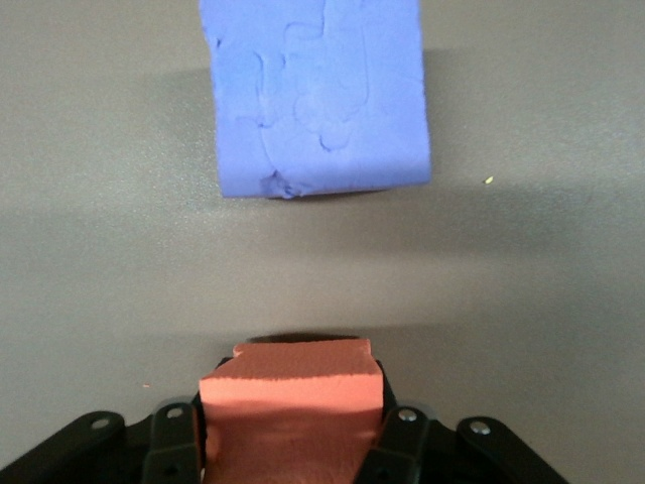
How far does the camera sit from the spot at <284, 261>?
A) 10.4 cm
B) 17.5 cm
B) 17.5 cm
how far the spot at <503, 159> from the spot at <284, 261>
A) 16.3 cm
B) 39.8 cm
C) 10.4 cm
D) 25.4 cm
C) 10.4 cm
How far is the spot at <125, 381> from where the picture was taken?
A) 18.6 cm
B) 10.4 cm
A) 18.6 cm
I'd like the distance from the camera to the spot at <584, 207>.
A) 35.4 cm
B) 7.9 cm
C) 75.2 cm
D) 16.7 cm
D) 16.7 cm
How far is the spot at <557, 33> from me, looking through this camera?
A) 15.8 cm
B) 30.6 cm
A) 15.8 cm
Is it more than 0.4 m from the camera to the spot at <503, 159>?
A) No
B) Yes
A) No
